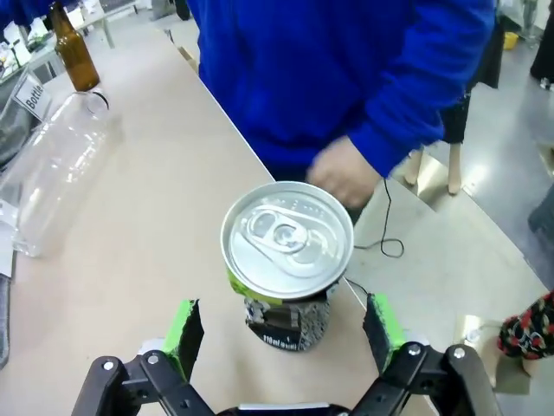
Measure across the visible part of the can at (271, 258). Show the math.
Actual span: about 4.6 cm
Edge pixels: (221, 241), (336, 281)
Span in the image = sqrt((336 - 221)^2 + (281 - 241)^2) = 122 px
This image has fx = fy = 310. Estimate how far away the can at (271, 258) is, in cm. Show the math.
Distance from the camera = focal length * actual span / span in the image = 310 * 4.6 / 122 = 11.7 cm
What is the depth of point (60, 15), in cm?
36.0
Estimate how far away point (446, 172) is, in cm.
143.7
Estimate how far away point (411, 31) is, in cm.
28.1
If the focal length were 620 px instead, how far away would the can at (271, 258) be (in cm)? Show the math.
Distance from the camera = focal length * actual span / span in the image = 620 * 4.6 / 122 = 23.4 cm
